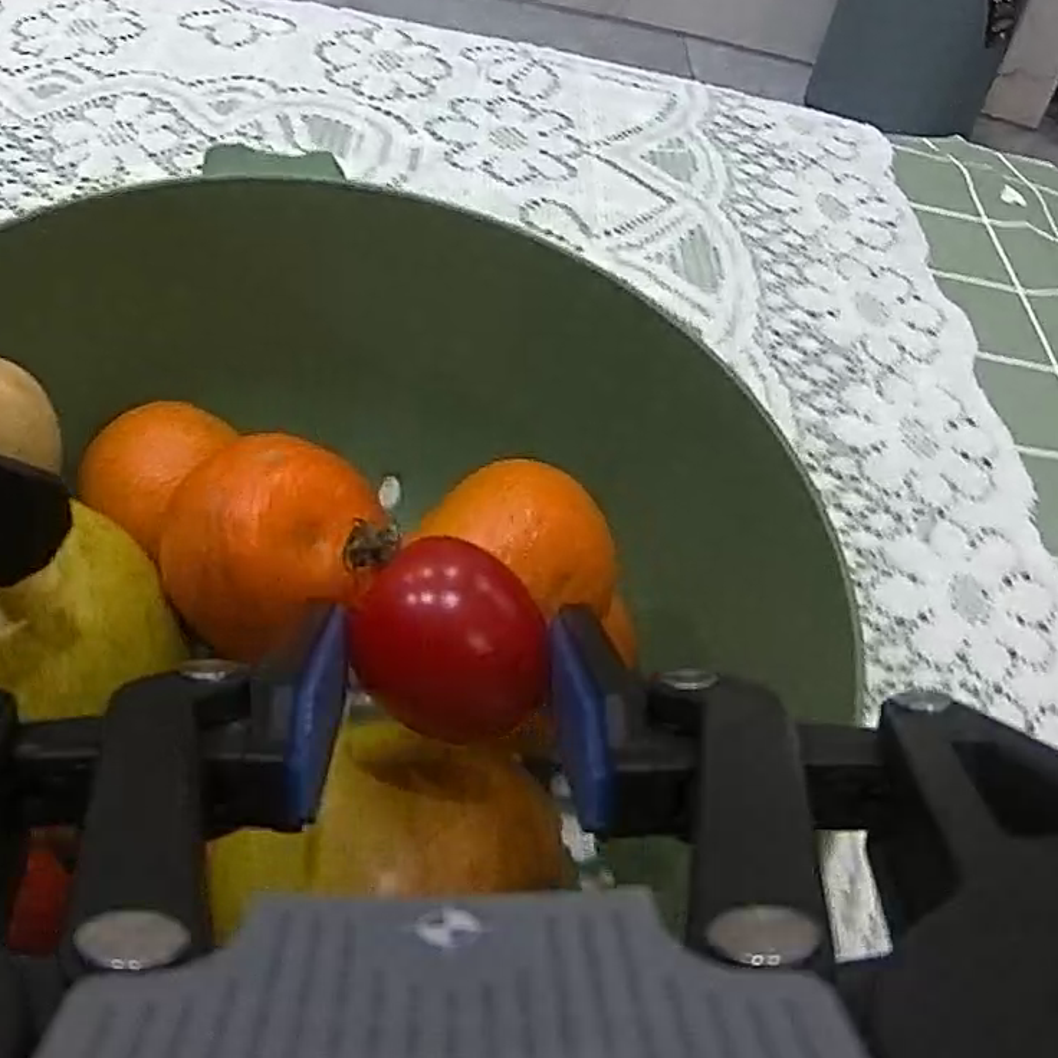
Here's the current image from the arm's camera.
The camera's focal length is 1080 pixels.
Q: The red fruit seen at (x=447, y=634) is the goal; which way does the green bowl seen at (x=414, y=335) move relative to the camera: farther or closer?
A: closer
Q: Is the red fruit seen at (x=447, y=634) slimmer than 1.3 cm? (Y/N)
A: N.
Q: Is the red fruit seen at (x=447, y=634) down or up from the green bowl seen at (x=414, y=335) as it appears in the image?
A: down
